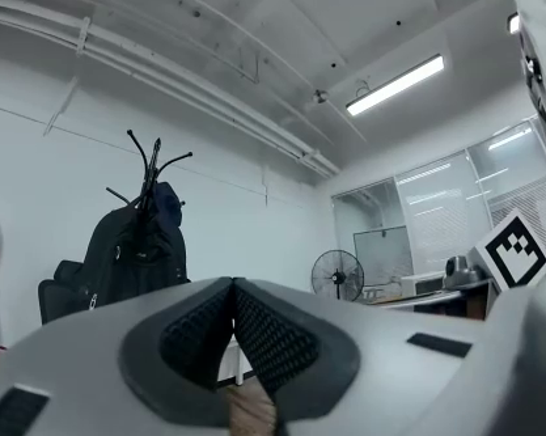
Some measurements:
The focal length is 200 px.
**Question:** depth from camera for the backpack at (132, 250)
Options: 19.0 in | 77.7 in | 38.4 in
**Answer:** 19.0 in

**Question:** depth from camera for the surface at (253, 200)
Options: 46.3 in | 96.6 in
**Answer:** 96.6 in

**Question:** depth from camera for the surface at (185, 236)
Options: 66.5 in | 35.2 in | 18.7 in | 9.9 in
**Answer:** 66.5 in

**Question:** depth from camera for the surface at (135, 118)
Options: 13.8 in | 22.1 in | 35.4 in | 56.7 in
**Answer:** 56.7 in

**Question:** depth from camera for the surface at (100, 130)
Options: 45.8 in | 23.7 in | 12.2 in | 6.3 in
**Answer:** 45.8 in

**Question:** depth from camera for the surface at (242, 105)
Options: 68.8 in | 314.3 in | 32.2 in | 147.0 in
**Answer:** 68.8 in

